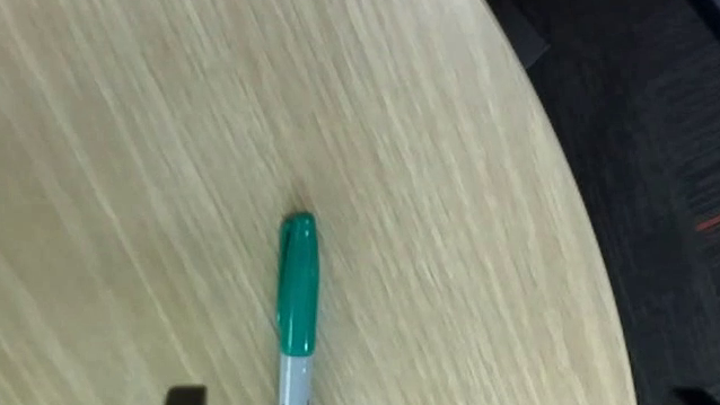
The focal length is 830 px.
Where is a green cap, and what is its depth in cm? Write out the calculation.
Location: (298, 274)
Endpoints: (294, 356), (301, 213)
Apparent size = sqrt((301 - 294)^2 + (356 - 213)^2) = 143 px
True size ≈ 5.2 cm
Depth = focal length * true size / apparent size = 830 * 5.2 / 143 = 30.2 cm
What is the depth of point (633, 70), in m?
1.02
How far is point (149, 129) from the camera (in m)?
0.28
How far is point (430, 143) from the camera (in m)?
0.29
